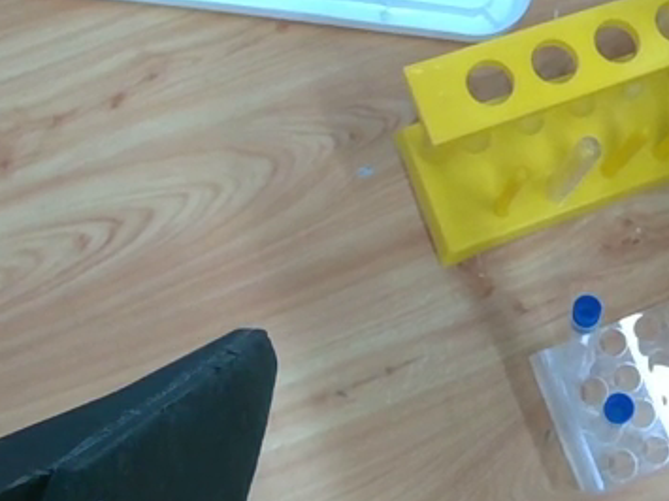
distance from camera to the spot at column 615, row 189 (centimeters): 42
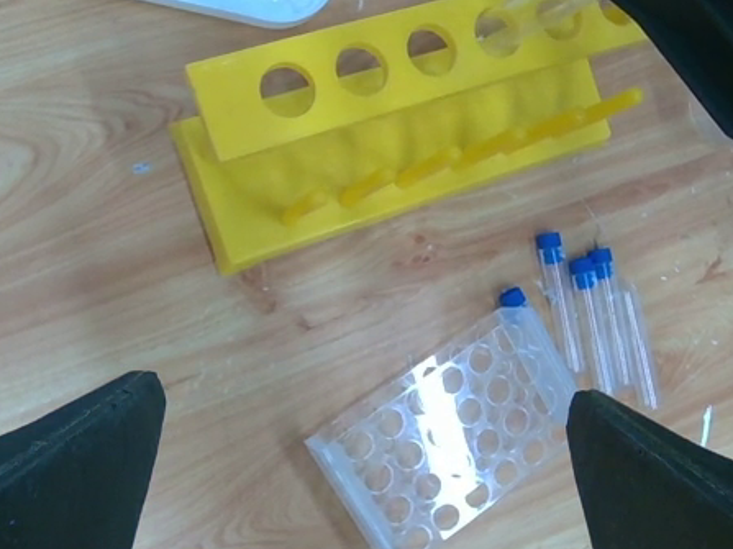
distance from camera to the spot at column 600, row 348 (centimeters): 41
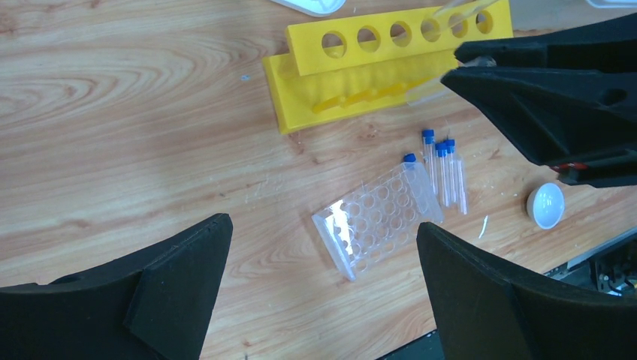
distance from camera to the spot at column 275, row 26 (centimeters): 33
